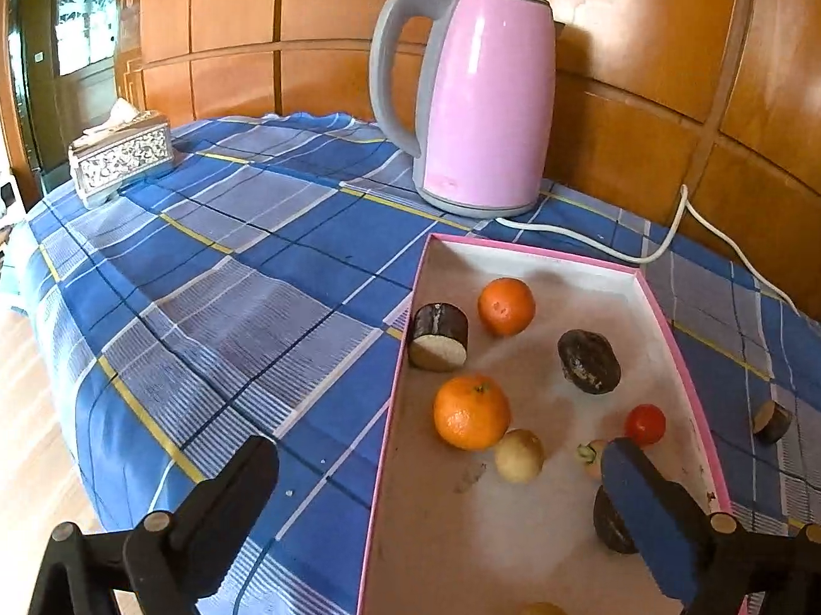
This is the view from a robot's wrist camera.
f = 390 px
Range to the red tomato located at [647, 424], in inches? 8 inches
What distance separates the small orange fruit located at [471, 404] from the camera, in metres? 0.18 metres
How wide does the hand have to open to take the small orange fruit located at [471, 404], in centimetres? 4 centimetres
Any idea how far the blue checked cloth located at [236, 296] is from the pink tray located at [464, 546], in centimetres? 24 centimetres
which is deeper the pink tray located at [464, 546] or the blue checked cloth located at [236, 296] the blue checked cloth
